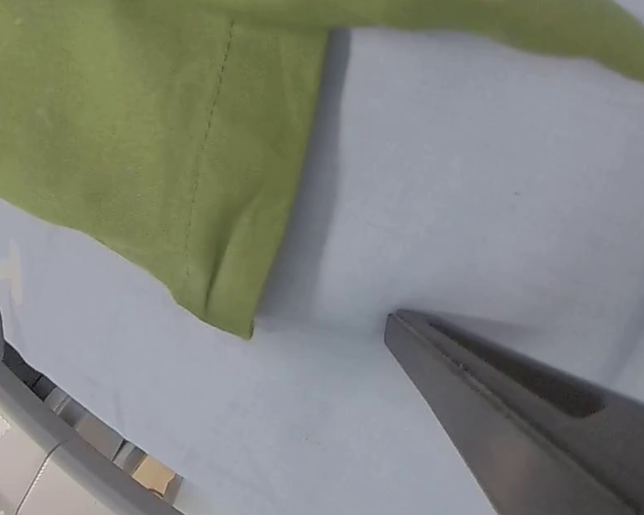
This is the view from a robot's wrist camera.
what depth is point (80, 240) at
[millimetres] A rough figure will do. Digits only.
123

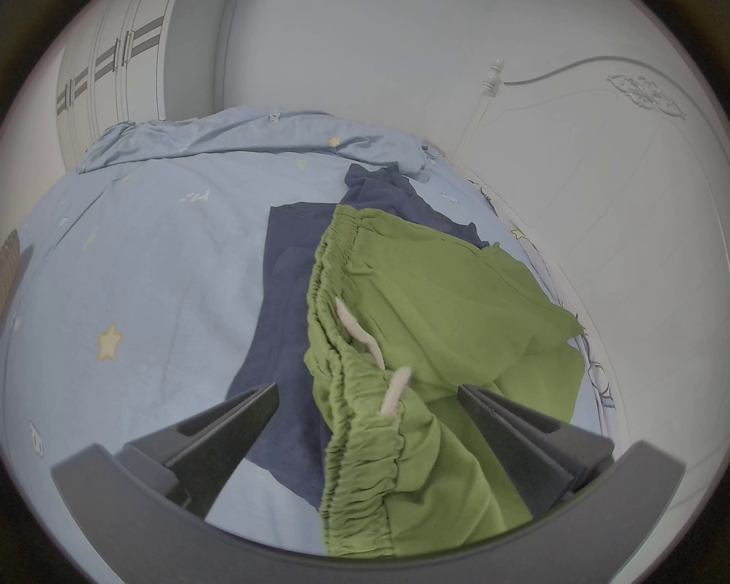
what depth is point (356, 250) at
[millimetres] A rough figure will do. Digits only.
181

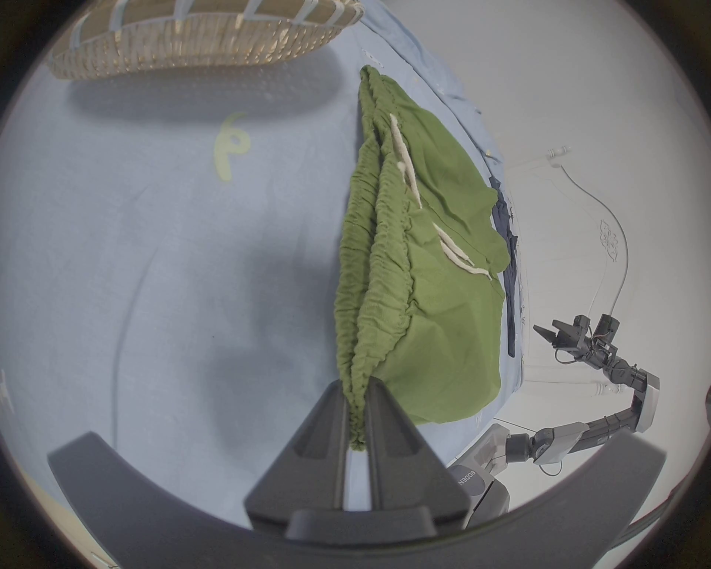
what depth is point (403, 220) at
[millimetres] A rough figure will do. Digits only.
121

